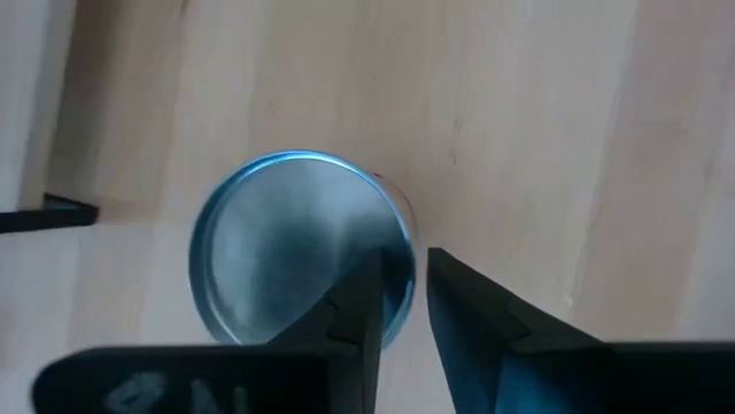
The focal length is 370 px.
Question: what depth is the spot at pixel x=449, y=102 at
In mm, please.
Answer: 189 millimetres

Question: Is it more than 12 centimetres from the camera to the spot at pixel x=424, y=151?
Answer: yep

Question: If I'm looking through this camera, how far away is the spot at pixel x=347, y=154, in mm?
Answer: 198 millimetres

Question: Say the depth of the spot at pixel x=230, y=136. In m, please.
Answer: 0.208 metres

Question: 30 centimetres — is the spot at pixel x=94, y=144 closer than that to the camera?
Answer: yep

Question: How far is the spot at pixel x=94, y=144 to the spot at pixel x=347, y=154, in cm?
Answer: 15.5 centimetres

